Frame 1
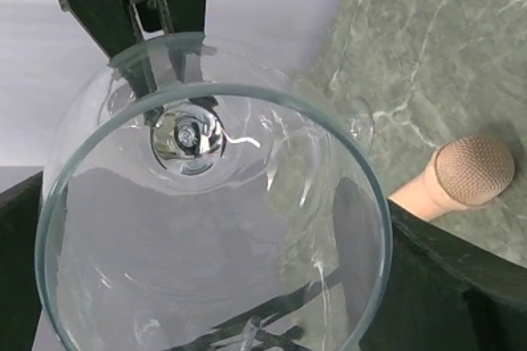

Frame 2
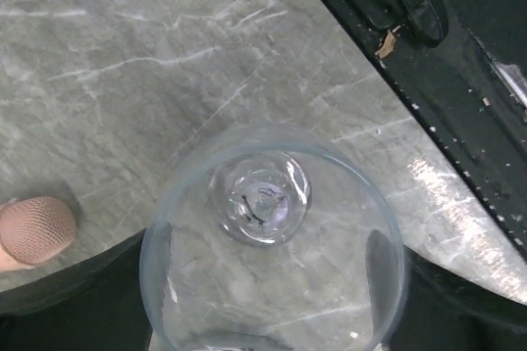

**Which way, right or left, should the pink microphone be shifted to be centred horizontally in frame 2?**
Right

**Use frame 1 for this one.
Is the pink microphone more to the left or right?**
Right

